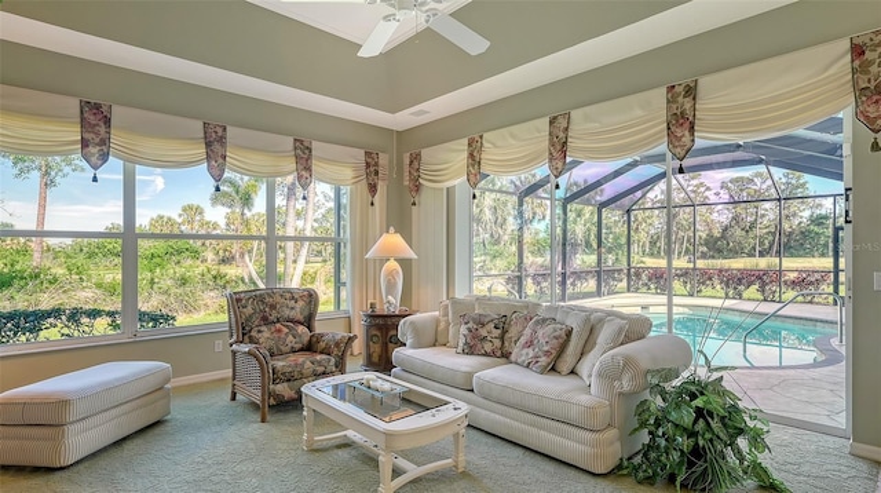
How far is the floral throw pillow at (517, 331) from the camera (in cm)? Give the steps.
Endpoints: (532, 312), (503, 357)
Actual size ≈ 43.8 cm
Apparent size = √((532 - 503)² + (357 - 312)²) = 54 px
Focal length ≈ 450 px
Distance = focal length · actual size / apparent size = 450 · 43.8 / 54 = 365.0 cm
